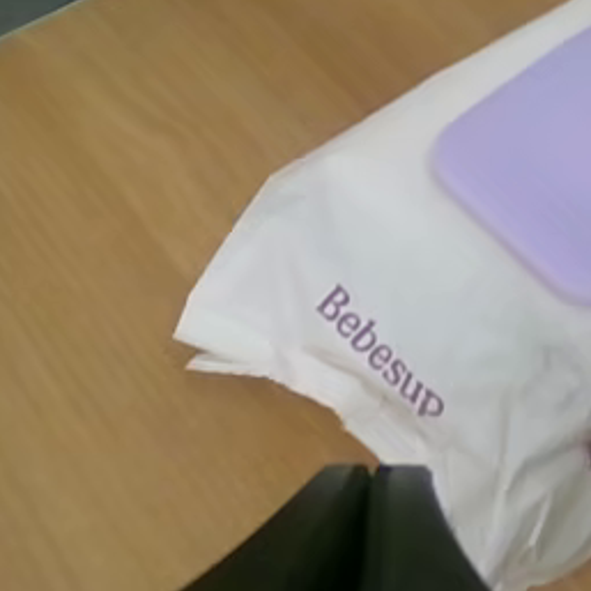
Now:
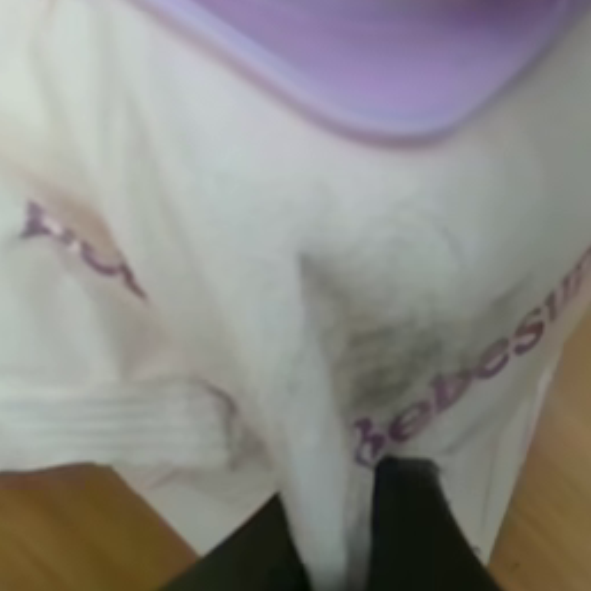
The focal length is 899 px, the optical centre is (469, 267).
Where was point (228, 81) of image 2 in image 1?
[483, 263]
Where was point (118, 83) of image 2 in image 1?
[437, 264]
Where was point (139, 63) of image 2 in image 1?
[445, 255]
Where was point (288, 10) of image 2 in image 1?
[510, 225]
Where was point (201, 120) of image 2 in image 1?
[471, 282]
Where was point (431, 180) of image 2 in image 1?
[578, 306]
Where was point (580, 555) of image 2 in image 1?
out of view
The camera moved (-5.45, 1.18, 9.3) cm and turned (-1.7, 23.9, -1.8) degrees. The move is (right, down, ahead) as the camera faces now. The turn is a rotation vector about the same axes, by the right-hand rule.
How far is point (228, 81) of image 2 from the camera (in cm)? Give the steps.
Same point in image 1: (483, 263)
Lens distortion: small
Corrected for the turn = (483, 263) rotated by (1.7, -23.9, 1.8) degrees = (88, 229)
Disparity in y = 229 - 81 = 148 px
Pixels from centre = 229 - 267 = -38 px
Depth = (focal length * move down - pixels from centre * move ahead) / disparity = (899 * 1.18 - (-38) * 9.3) / 148 = (1060.82 - (-353.4)) / 148 = 1414.22 / 148 = 9.6 cm
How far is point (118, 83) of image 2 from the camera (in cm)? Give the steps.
Same point in image 1: (437, 264)
Lens distortion: small
Corrected for the turn = (437, 264) rotated by (1.7, -23.9, 1.8) degrees = (32, 228)
Disparity in y = 228 - 83 = 145 px
Pixels from centre = 228 - 267 = -39 px
Depth = (focal length * move down - pixels from centre * move ahead) / disparity = (899 * 1.18 - (-39) * 9.3) / 145 = (1060.82 - (-362.7)) / 145 = 1423.52 / 145 = 9.8 cm
